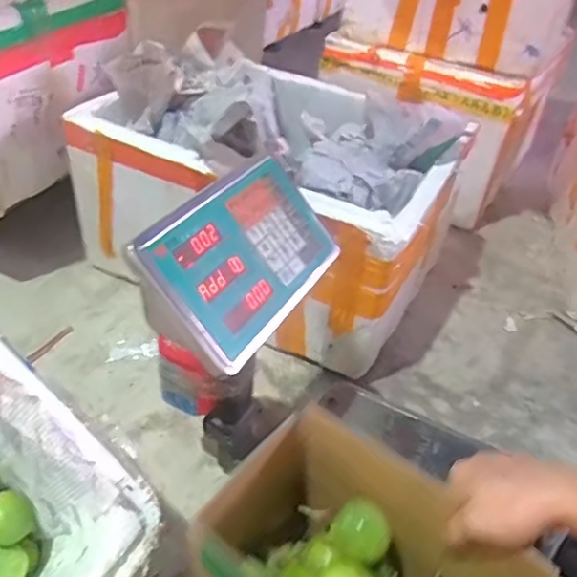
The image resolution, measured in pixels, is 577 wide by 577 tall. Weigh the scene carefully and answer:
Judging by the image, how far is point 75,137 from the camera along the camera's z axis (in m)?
0.944

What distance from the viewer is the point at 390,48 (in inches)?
48.82

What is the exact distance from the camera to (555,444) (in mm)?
935

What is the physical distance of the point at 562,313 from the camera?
1.148 meters

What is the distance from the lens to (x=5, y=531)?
56.3 cm

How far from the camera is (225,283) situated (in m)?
0.559

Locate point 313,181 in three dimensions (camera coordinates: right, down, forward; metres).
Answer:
(0.039, -0.164, 0.898)

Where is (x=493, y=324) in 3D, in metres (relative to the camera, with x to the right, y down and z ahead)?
(0.398, 0.070, 1.146)

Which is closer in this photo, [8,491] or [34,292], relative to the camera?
[8,491]

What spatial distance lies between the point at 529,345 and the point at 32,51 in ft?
3.333

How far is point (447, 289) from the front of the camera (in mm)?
1248

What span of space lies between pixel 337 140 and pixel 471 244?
51.1cm

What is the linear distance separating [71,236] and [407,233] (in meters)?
0.678

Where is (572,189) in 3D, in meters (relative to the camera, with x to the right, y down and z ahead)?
(0.602, -0.209, 1.250)

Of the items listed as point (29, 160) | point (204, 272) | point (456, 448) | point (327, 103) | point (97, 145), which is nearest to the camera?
point (204, 272)

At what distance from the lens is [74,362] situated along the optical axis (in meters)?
0.962

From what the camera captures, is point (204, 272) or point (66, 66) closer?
point (204, 272)

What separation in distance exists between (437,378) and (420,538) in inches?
21.20

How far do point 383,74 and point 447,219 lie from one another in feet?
1.106

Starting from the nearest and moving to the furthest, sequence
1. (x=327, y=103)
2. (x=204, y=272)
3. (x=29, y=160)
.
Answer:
(x=204, y=272) → (x=29, y=160) → (x=327, y=103)

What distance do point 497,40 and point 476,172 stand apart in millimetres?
253

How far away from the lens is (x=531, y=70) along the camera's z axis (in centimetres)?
116.5

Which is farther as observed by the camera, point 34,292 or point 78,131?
point 34,292
